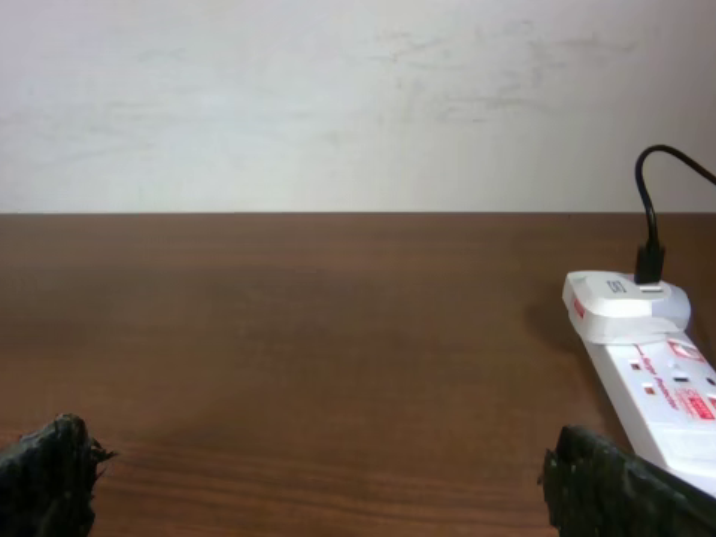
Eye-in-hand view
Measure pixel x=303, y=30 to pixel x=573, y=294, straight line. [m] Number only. 0.396
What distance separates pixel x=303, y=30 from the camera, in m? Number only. 0.536
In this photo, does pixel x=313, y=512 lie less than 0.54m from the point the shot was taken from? yes
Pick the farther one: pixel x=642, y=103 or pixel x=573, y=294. pixel x=642, y=103
